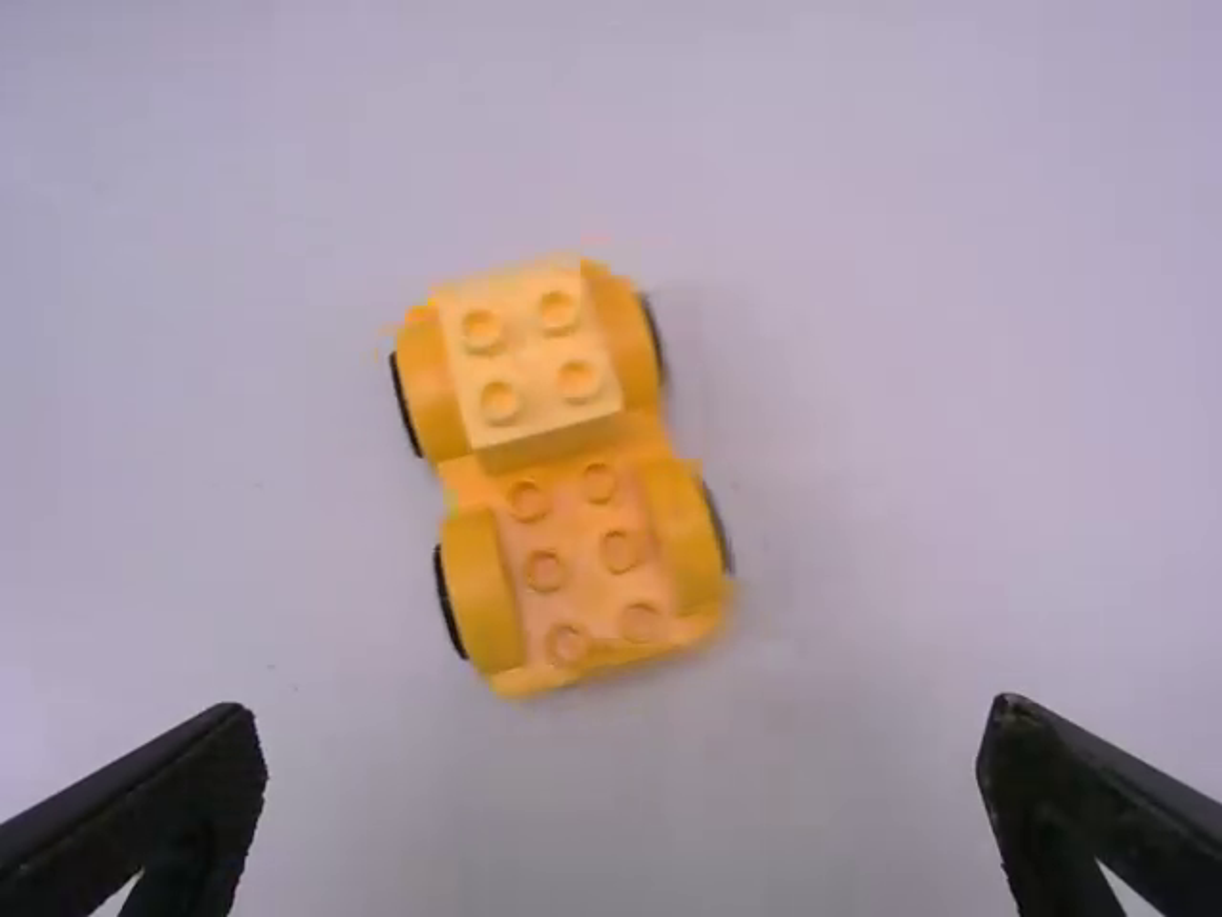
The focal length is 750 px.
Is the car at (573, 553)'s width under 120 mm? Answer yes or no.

Yes

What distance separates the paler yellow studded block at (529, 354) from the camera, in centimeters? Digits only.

15.3

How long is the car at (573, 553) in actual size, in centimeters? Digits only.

8.8

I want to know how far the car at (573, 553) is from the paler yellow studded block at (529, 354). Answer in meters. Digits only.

0.042

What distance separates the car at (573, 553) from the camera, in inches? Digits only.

6.3

